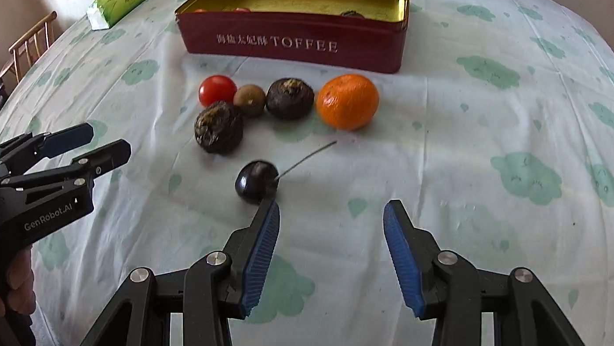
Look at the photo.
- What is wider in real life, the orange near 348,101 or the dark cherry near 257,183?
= orange
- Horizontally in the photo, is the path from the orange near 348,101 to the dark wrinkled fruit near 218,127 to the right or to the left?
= left
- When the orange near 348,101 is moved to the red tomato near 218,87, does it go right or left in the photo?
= left
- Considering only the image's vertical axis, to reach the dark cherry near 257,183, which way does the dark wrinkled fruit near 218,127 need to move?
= down
